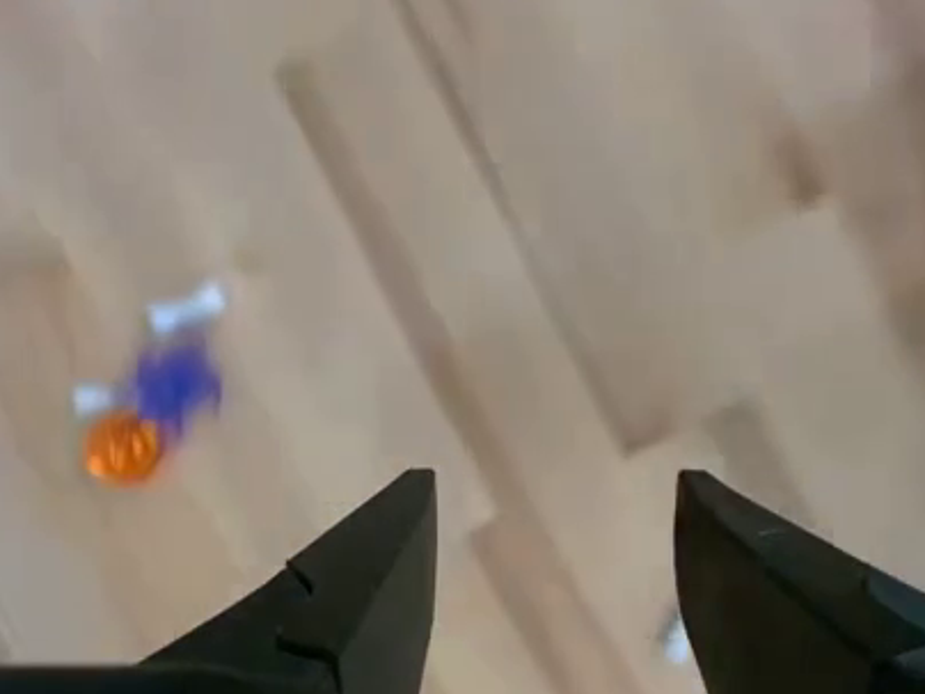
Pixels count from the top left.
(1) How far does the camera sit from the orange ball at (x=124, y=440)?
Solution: Close to 23.6 cm.
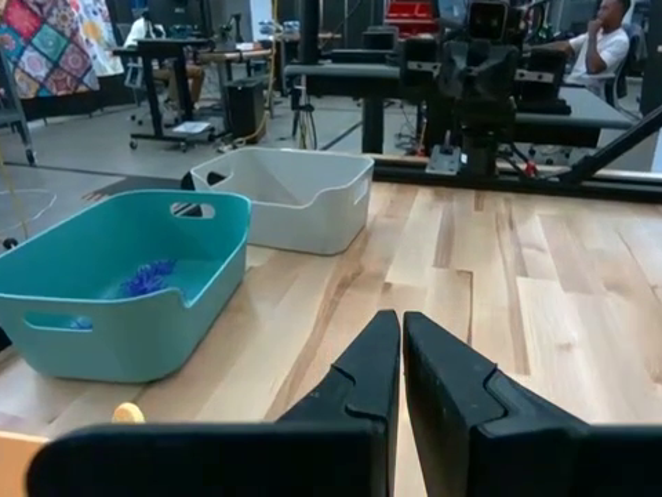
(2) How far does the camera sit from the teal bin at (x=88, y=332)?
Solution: Close to 27.9 cm.
